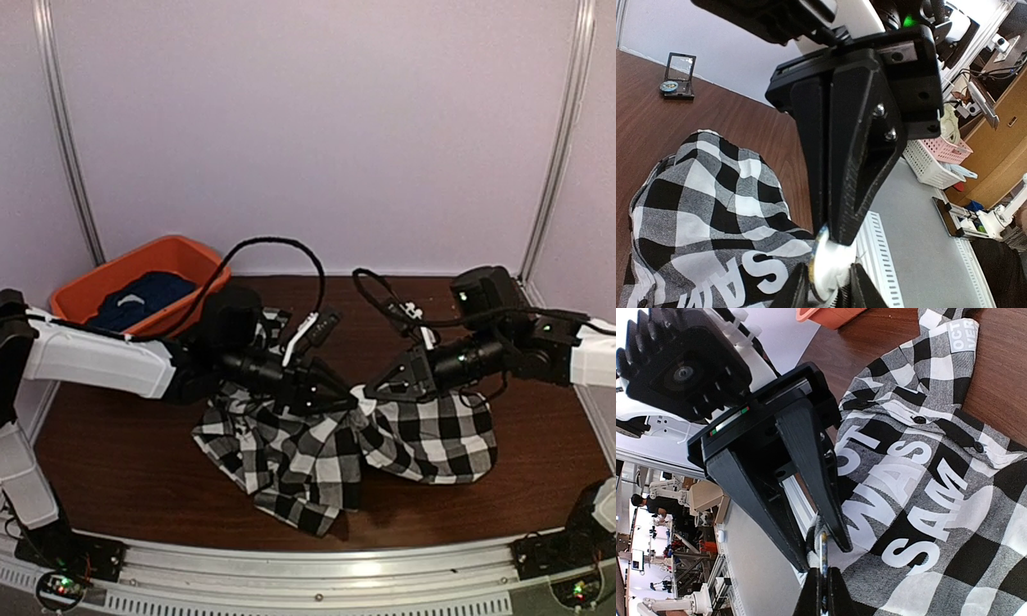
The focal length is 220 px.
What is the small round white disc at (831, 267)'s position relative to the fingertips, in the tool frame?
right 0.001 m; up 0.009 m; back 0.003 m
